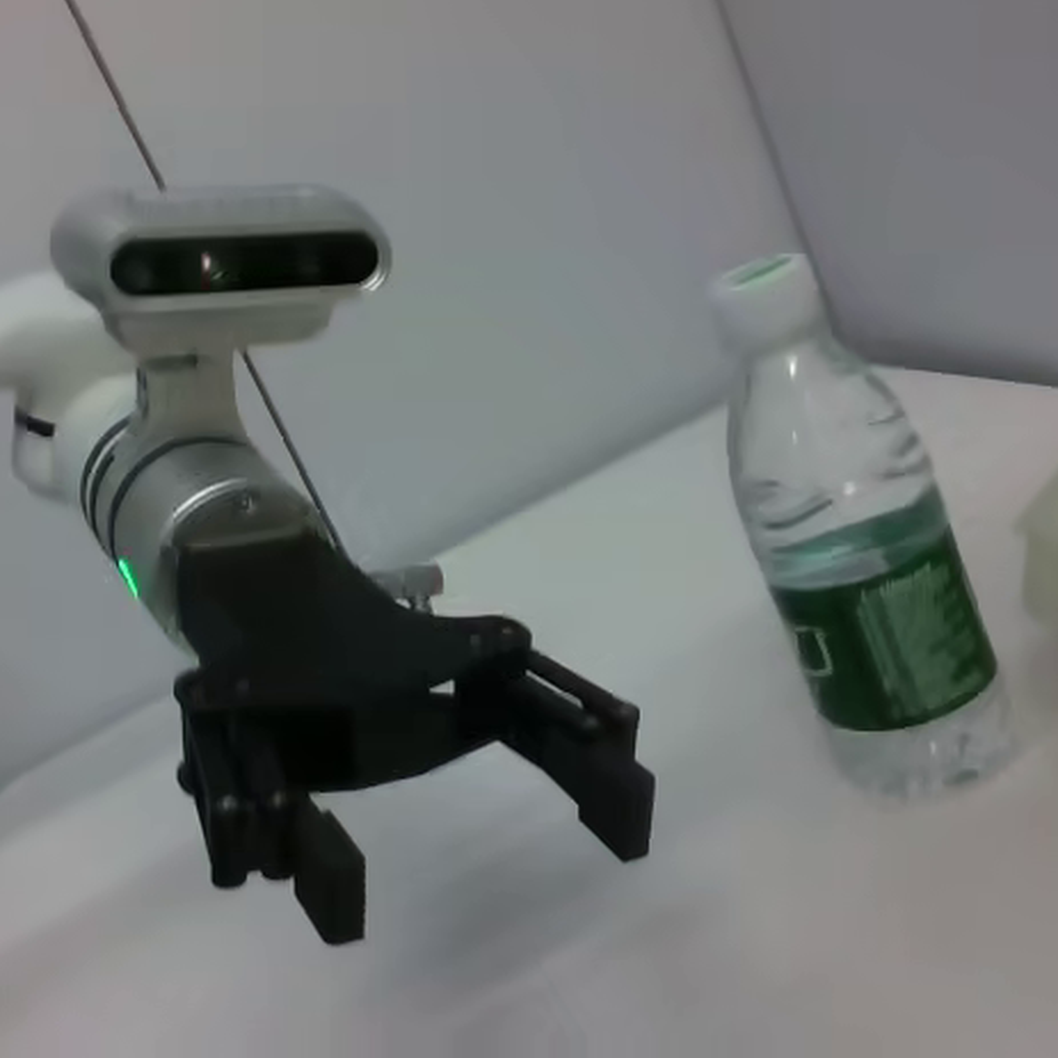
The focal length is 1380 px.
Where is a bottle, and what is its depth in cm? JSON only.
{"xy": [842, 510], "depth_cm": 41.1}
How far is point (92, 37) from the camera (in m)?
0.783
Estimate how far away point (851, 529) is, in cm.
41.1
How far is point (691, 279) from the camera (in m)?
0.910
